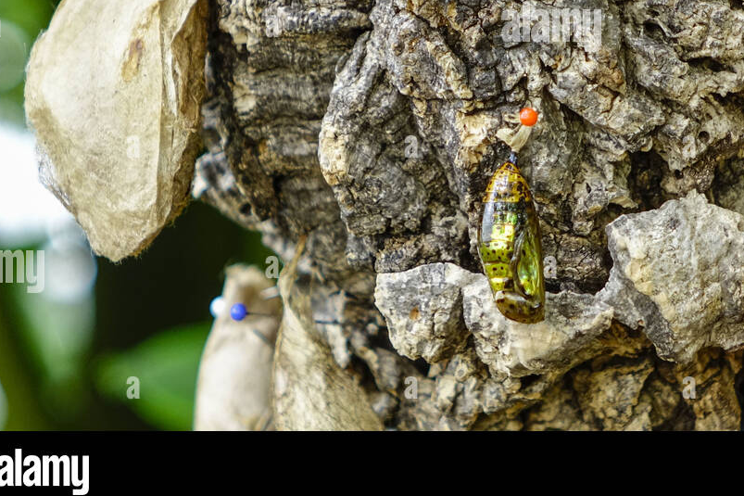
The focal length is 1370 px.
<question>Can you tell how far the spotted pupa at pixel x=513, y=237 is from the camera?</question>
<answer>Around 0.239 m</answer>
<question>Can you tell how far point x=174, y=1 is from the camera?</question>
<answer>Around 0.258 m</answer>
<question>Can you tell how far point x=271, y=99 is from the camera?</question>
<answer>Around 0.268 m</answer>
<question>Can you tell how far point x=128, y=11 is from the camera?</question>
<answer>Around 0.255 m</answer>
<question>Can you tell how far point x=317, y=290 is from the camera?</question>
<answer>Around 0.291 m</answer>
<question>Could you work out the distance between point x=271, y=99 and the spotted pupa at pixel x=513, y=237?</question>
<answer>Around 0.061 m</answer>
